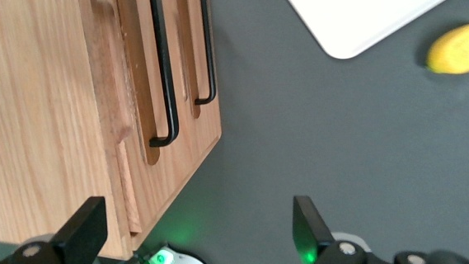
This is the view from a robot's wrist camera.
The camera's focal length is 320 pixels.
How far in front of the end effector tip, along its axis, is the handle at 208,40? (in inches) Roughly 11.5 in.
